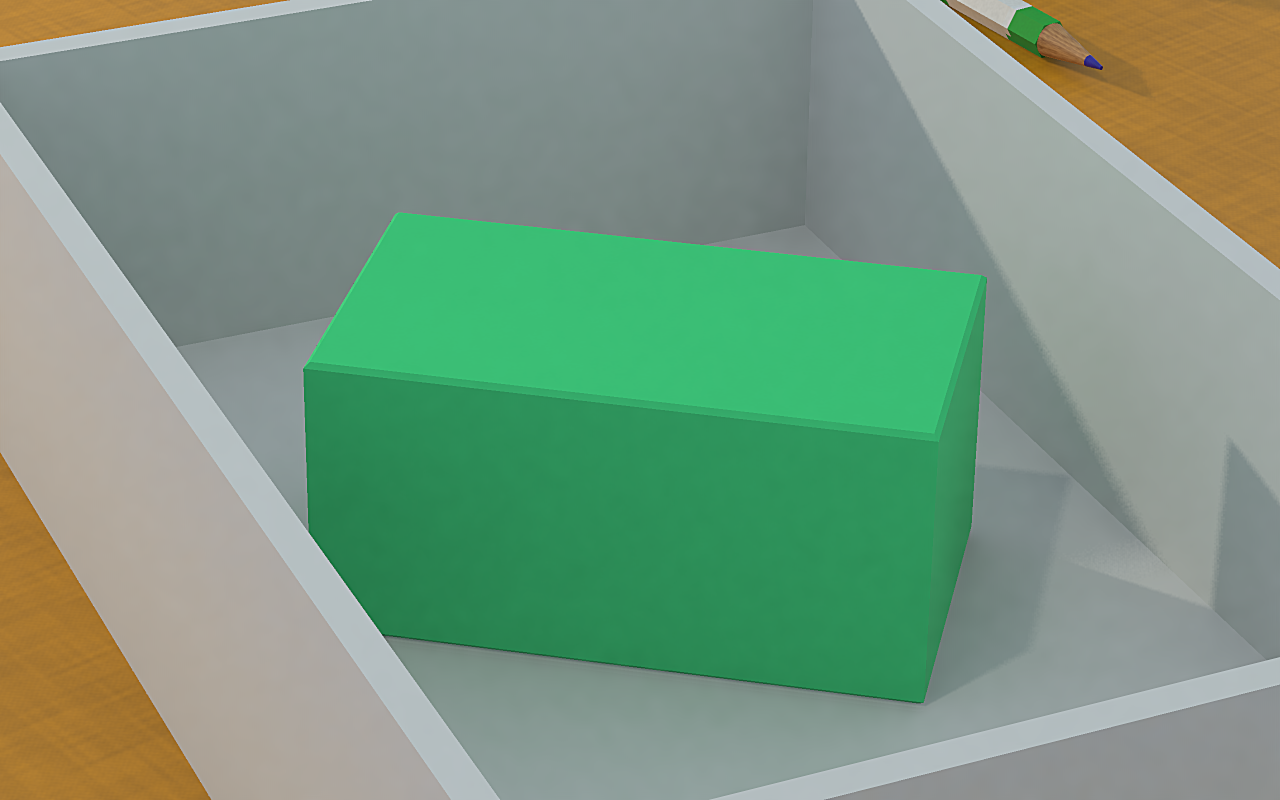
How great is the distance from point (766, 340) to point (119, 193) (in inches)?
6.38

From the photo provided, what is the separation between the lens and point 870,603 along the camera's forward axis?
0.71 meters

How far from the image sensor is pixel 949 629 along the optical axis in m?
0.74

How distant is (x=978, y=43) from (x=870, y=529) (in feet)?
0.46

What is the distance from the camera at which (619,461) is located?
711 millimetres

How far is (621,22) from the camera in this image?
847mm

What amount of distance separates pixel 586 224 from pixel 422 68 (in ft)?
0.19

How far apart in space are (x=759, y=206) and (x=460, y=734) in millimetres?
209

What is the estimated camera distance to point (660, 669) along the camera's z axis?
73.1 cm

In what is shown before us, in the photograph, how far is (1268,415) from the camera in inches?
28.33

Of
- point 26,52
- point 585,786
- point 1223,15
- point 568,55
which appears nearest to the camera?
point 585,786

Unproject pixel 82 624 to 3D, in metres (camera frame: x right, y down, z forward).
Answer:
(-0.105, 0.042, 0.748)

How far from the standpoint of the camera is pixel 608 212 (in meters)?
0.87

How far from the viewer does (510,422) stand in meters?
0.71

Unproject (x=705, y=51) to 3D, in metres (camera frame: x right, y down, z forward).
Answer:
(0.014, -0.076, 0.859)

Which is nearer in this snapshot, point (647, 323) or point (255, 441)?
point (647, 323)

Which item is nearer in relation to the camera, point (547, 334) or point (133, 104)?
point (547, 334)
